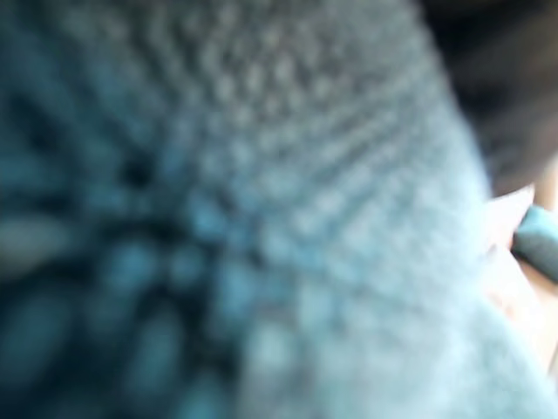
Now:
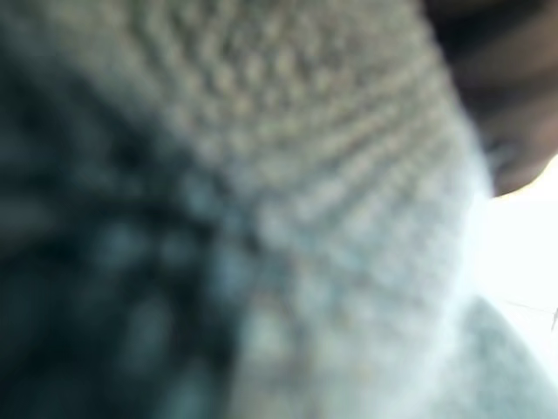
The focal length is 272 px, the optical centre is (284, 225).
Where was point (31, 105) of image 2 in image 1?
on the gripper
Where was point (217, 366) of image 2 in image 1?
on the gripper
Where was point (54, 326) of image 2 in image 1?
on the gripper
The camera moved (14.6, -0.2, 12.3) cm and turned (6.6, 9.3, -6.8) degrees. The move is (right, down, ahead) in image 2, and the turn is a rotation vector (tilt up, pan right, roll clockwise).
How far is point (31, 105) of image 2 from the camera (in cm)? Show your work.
Match in image 1: it moves with the camera, so can't triangulate
Estimated depth ≈ 4.5 cm
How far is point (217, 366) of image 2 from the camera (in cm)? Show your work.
Match in image 1: it moves with the camera, so can't triangulate
Estimated depth ≈ 5.0 cm
